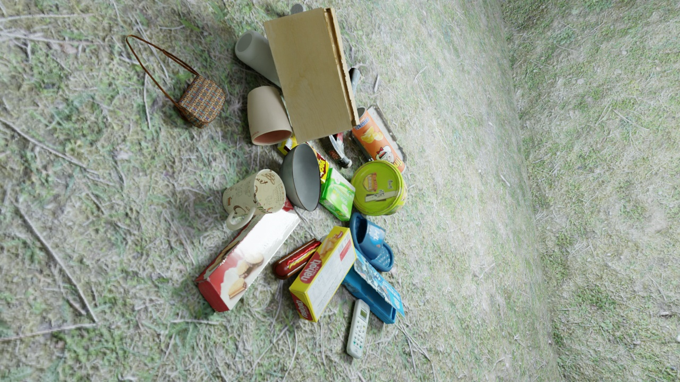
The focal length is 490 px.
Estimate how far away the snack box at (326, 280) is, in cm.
103.9
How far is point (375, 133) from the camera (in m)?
1.378
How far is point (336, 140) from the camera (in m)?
1.287
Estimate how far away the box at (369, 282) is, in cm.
120.0
